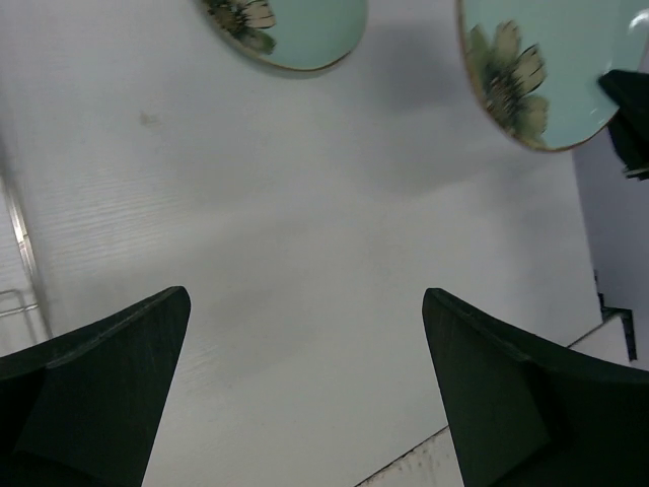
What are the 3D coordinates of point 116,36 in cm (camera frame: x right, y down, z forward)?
(-18.0, -18.8, 34.5)

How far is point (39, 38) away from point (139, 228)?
17.2cm

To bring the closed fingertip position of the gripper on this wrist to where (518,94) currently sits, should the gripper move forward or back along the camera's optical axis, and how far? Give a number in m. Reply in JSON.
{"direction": "forward", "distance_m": 0.113}

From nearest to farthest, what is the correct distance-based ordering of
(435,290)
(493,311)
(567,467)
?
(567,467)
(435,290)
(493,311)

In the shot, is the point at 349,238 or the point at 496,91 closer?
the point at 496,91

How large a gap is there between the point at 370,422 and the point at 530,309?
307 mm

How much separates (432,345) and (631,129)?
303 millimetres

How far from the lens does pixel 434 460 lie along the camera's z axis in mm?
503

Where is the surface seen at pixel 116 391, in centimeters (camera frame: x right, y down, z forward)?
(-5.1, 3.5, 9.8)

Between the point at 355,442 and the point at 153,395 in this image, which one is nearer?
the point at 153,395

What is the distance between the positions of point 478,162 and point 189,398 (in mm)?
460

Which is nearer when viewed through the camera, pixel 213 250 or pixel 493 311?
pixel 213 250

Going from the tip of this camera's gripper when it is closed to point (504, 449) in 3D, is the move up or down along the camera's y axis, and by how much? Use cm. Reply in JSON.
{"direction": "down", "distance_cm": 2.7}

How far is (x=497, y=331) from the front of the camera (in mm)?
99

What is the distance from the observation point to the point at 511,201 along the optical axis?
571 millimetres

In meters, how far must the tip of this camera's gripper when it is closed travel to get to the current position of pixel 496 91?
0.20

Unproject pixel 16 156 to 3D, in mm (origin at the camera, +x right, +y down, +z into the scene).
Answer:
(-243, -74, 313)

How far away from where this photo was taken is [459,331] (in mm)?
112

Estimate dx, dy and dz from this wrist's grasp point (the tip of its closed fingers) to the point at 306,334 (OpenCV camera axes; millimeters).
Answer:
(-9, 74, 277)

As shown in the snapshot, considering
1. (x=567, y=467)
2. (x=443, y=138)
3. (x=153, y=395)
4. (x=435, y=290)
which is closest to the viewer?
(x=567, y=467)

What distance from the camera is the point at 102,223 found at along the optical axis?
13.42 inches

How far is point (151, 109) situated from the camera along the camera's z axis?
35.8 centimetres

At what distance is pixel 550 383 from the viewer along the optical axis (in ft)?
0.23

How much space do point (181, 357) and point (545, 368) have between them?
0.35 metres

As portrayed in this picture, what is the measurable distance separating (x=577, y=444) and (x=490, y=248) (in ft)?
1.73

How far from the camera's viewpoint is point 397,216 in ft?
1.57

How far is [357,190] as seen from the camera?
455 mm
